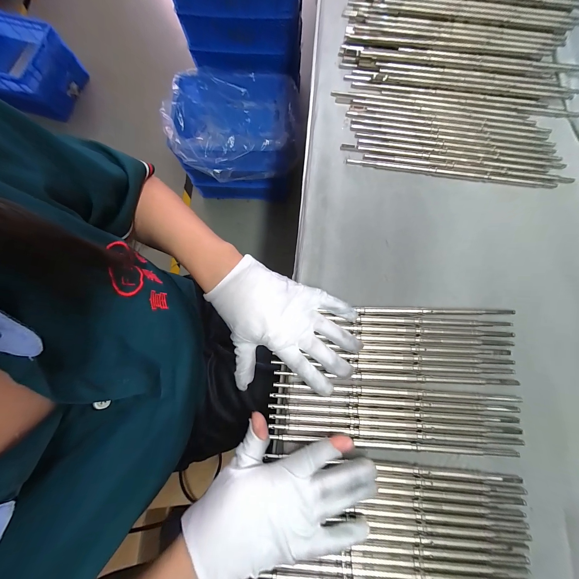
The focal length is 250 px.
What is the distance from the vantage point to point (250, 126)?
37.41 inches

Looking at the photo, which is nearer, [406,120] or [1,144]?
[1,144]

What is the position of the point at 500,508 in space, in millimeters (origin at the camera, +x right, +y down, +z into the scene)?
(212, 219, 248)

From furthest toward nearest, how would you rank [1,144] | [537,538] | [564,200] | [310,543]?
[564,200] → [537,538] → [310,543] → [1,144]

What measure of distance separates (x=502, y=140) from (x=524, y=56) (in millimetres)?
114

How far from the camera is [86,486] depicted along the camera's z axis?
16.0cm

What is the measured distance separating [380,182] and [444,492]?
0.35 metres

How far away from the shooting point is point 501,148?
1.033 feet

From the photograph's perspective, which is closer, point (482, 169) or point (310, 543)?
point (310, 543)

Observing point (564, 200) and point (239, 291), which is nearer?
point (239, 291)

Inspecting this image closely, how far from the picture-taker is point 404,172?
0.32 metres

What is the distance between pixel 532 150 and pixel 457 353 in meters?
0.28

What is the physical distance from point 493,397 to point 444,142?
1.015ft

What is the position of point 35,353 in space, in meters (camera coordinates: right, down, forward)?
(-0.131, 0.033, 0.128)

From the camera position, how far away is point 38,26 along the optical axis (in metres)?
1.07

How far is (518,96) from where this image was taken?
0.32 m

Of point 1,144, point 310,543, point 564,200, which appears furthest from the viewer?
point 564,200

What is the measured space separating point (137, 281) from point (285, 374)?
0.560 feet

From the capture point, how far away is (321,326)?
261 millimetres

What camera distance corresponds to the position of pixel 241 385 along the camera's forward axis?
265 millimetres

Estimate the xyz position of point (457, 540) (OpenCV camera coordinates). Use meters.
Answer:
(0.164, 0.246, 0.242)

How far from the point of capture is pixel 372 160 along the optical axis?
31.9cm

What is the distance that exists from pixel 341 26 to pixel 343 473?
22.48 inches
